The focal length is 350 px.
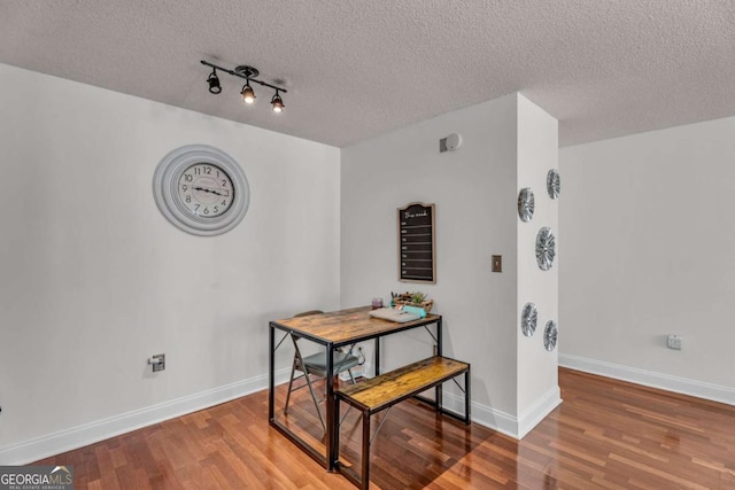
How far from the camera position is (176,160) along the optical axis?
9.00 feet

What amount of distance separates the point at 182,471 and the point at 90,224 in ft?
5.66

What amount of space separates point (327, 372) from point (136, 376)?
1.54 m

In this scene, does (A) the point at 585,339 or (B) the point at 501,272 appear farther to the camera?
(A) the point at 585,339

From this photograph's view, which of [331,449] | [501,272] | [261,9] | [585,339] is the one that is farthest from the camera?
[585,339]

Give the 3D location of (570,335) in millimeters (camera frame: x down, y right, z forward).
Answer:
(994, 2220, 3828)

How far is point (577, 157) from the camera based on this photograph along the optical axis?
376 centimetres

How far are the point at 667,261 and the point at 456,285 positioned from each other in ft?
6.90

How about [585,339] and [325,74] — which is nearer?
[325,74]

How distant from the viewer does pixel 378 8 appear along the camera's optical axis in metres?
1.59

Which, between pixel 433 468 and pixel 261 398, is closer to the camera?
pixel 433 468

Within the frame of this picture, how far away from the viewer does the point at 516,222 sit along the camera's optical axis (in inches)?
96.9

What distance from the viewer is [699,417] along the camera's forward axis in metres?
2.71

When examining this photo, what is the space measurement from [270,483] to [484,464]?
4.16ft

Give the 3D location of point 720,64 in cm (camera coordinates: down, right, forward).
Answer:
(-107, 209, 207)

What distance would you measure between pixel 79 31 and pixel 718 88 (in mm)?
3926

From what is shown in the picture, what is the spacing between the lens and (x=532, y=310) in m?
2.62

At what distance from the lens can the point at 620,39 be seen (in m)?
1.82

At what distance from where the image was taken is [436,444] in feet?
7.70

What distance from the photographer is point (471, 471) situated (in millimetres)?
2066

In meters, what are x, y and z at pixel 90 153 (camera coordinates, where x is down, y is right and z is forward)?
(-0.63, -1.92, 2.42)

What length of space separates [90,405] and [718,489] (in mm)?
3858

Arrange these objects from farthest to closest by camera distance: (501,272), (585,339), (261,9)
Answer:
(585,339)
(501,272)
(261,9)
